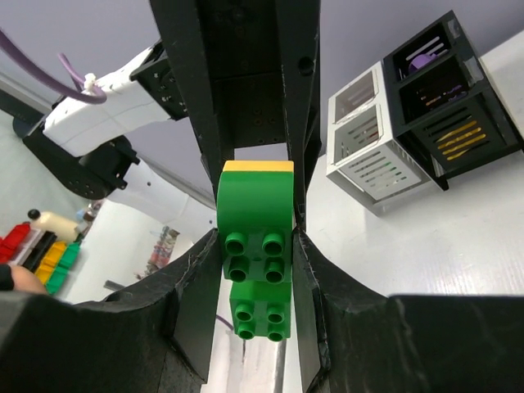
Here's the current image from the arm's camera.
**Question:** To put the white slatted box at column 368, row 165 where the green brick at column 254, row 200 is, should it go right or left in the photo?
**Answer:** Left

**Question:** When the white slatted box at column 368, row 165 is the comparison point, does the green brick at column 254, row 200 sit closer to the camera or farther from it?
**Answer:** Closer

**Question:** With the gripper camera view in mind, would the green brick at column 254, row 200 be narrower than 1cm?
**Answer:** No

